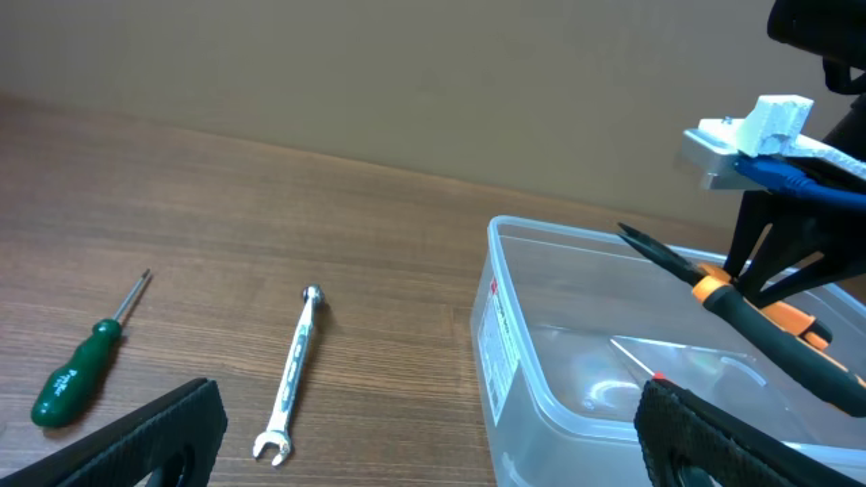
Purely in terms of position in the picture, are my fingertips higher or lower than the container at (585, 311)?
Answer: lower
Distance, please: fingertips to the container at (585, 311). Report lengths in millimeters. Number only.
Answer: 313
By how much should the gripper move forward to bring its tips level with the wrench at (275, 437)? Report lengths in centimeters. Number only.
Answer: 10.2
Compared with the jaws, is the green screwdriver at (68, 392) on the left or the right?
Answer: left
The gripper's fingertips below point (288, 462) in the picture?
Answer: no
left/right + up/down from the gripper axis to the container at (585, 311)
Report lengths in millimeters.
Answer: right 130, down 147
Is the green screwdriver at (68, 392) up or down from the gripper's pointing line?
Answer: down
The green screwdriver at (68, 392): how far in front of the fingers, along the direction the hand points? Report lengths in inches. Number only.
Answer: 4.2
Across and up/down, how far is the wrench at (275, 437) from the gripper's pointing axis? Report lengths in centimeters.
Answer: left 8.9, down 13.4
